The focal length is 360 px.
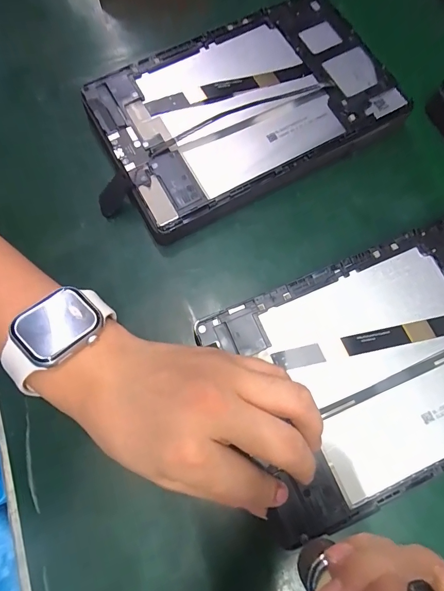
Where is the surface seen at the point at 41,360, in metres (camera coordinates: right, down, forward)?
(-0.100, 0.036, 0.199)

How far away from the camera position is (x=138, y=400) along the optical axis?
19.0cm

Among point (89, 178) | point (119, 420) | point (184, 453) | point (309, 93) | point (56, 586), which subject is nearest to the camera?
point (184, 453)

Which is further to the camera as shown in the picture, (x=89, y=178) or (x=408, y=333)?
(x=89, y=178)

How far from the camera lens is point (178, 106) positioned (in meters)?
0.295

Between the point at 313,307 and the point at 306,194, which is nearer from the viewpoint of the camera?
the point at 313,307

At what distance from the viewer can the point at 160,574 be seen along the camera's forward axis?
0.238 metres

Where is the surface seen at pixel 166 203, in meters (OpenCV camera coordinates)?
(-0.042, -0.070, 0.271)

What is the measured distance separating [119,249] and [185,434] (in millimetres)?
170

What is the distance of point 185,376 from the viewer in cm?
19.5

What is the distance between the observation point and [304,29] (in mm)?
315

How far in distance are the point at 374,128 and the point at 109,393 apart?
0.285 m

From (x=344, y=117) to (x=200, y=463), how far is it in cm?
28.2

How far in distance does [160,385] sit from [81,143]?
0.262 metres

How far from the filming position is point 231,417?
0.182m

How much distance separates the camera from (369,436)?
0.778 ft

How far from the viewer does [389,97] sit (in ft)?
0.982

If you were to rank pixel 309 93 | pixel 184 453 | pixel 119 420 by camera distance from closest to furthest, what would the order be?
pixel 184 453 < pixel 119 420 < pixel 309 93

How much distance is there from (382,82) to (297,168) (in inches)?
4.42

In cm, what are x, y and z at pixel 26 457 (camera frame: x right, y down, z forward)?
(-13.6, 11.3, 25.1)

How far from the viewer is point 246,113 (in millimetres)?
294
